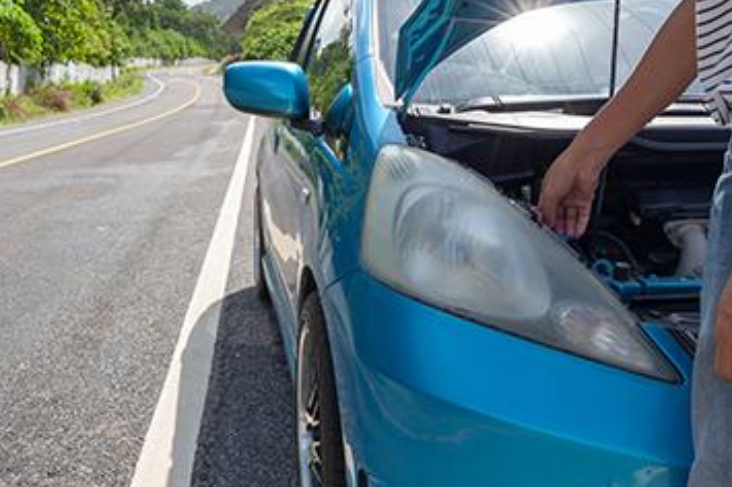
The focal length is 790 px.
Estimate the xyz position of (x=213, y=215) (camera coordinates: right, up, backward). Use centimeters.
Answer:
(-131, 24, -668)

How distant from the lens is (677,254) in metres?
2.10

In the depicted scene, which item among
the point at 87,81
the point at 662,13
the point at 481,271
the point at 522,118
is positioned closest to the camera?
the point at 481,271

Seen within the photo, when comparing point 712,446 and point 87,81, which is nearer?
point 712,446

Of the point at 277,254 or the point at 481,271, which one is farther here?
the point at 277,254

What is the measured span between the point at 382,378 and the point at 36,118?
26.3 m

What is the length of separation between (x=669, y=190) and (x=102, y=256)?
384cm

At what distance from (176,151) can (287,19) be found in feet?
194

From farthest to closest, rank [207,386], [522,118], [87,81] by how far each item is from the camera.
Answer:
[87,81] → [207,386] → [522,118]

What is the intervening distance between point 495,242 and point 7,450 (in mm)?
1849

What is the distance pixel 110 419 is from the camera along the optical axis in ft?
9.06

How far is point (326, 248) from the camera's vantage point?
72.0 inches

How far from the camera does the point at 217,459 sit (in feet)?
8.16

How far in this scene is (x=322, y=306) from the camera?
5.90 ft

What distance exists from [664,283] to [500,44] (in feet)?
3.19

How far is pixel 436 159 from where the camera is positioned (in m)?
1.70

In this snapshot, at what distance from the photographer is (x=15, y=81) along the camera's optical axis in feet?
91.9

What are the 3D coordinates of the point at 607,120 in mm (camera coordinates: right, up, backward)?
(475, 245, -1630)

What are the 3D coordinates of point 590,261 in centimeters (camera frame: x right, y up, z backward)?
(53, -4, -194)

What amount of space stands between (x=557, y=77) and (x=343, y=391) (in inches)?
51.0

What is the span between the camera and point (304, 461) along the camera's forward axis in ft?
6.70

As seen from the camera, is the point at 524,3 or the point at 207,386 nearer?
the point at 524,3

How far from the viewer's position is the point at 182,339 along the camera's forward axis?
3.61 metres
